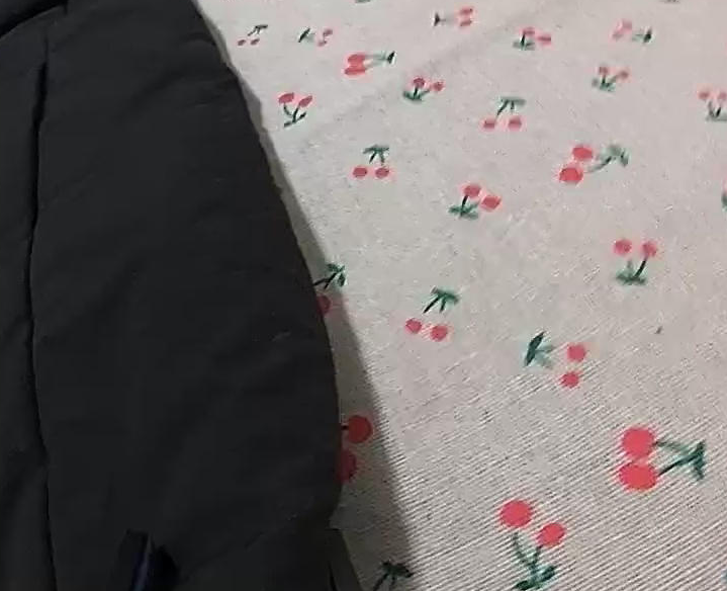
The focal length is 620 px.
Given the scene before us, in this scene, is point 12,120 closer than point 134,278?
No

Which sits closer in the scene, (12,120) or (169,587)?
(169,587)

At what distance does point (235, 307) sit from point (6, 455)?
0.077 meters

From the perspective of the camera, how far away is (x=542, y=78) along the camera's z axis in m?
0.183

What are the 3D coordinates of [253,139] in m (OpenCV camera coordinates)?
(-0.031, -0.047, 0.179)

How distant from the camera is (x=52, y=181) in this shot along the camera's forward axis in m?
0.201

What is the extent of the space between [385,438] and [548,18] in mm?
155

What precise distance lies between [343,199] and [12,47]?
0.820 ft

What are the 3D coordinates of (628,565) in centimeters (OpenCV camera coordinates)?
(5.5, 5.0, 10.8)

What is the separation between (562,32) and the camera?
19.2cm

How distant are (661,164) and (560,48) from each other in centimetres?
5.8

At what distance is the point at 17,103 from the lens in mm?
250

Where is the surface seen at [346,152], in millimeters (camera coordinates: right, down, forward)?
(-4, -44, 192)

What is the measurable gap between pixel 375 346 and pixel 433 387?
1.9 cm

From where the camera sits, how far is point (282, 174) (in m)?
0.196

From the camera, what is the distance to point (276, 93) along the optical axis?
0.725ft

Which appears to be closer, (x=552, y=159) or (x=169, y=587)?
(x=169, y=587)

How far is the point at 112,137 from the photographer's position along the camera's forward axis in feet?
0.662

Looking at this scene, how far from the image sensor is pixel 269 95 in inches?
8.73

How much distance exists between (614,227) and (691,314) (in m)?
0.030

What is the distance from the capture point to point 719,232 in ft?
0.452

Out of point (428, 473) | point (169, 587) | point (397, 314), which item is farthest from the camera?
point (397, 314)

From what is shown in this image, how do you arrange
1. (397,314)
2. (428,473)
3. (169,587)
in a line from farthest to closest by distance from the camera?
(397,314) > (428,473) > (169,587)
